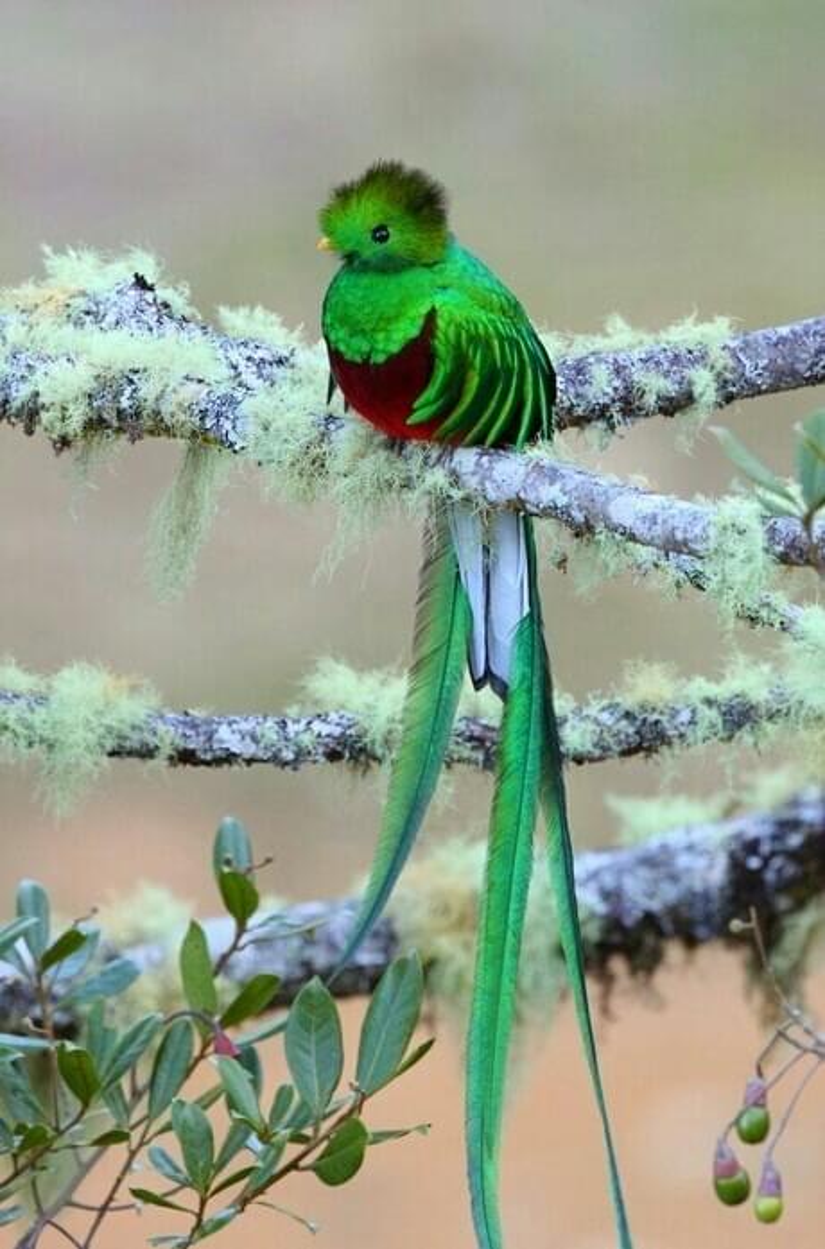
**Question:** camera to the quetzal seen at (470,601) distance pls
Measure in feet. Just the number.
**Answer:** 6.6

